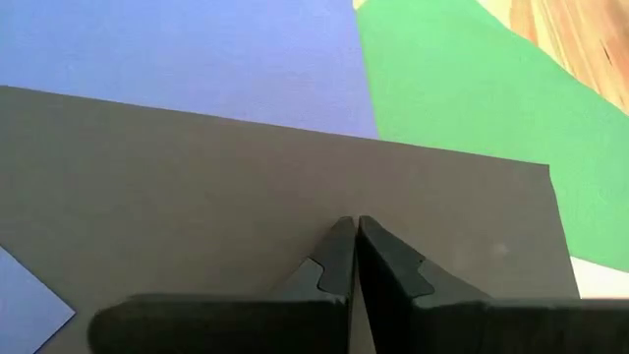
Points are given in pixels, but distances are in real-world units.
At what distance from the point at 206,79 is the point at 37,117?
0.051 meters

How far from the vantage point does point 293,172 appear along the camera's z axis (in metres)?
0.110

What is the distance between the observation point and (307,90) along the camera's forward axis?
0.397 feet

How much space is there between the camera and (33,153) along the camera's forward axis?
0.305 ft

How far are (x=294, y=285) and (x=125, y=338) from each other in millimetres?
31

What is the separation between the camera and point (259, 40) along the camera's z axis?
4.81 inches

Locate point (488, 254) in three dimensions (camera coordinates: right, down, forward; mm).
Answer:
(65, 28, 120)

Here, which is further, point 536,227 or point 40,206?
point 536,227

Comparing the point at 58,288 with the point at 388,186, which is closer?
the point at 58,288

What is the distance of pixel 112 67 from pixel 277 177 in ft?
0.217

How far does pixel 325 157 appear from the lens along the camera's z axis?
114 mm

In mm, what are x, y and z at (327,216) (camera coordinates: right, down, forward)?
(4, 12, 109)

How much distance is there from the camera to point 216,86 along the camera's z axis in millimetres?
112

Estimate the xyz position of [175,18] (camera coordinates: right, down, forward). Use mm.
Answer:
(-52, -60, 116)

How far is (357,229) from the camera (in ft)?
0.337

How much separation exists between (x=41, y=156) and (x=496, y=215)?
158 millimetres

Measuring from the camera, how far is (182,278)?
95 millimetres

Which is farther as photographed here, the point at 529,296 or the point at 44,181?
the point at 529,296

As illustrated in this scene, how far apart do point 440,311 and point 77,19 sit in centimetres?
13.8

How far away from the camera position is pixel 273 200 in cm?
10.6
